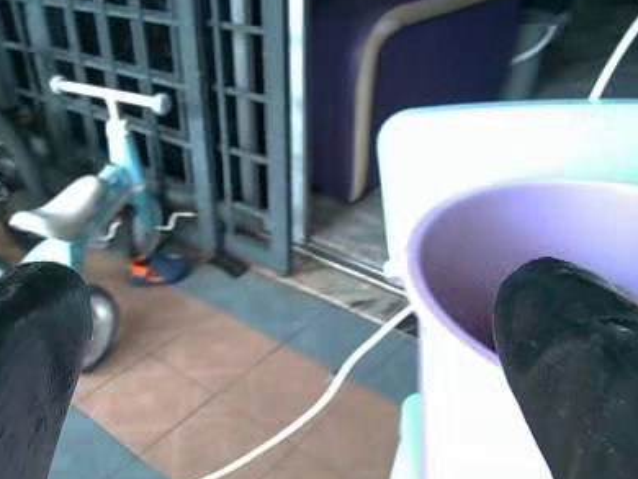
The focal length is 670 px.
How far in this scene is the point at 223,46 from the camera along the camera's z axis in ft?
4.667

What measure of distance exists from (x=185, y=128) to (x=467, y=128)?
3.298ft

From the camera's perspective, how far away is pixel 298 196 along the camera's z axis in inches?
63.98

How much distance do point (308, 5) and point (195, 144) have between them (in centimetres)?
39.3

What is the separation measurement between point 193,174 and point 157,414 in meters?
0.638

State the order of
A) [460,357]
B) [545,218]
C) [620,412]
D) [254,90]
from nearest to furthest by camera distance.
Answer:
1. [620,412]
2. [460,357]
3. [545,218]
4. [254,90]

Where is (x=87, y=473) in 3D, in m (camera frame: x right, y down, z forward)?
(-0.401, 0.406, 1.099)

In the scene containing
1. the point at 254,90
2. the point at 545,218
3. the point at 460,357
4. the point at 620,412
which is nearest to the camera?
the point at 620,412

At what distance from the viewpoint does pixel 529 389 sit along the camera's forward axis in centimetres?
9.3

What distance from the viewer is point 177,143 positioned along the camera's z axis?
1578mm

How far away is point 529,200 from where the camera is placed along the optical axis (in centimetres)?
67.8

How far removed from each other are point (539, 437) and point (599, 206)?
2.123ft

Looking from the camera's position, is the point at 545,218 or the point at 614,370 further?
the point at 545,218

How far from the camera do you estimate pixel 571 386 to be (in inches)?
3.22

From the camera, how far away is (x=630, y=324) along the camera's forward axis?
77mm

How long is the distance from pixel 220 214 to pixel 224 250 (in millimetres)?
99

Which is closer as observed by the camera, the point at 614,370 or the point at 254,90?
the point at 614,370

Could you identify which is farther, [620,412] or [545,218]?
[545,218]

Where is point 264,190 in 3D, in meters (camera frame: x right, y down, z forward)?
(-0.135, -0.116, 1.593)

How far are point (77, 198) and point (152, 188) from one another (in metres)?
0.350

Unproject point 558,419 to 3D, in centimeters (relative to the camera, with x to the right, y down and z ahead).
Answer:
(3.0, 2.3, 8.5)

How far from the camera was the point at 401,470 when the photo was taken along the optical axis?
889 mm

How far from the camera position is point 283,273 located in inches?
61.82
